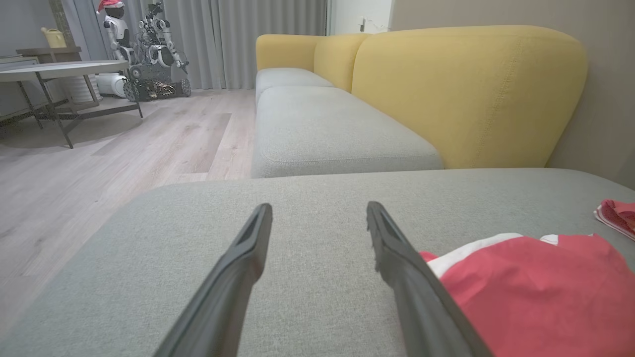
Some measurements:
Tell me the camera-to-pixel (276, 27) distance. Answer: 3.201 m
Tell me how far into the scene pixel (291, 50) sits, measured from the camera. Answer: 2.582 m
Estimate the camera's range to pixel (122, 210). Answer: 0.391 m
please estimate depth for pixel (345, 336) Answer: 0.215 m
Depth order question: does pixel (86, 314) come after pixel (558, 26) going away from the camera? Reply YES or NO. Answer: NO
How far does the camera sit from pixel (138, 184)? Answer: 1.131 m
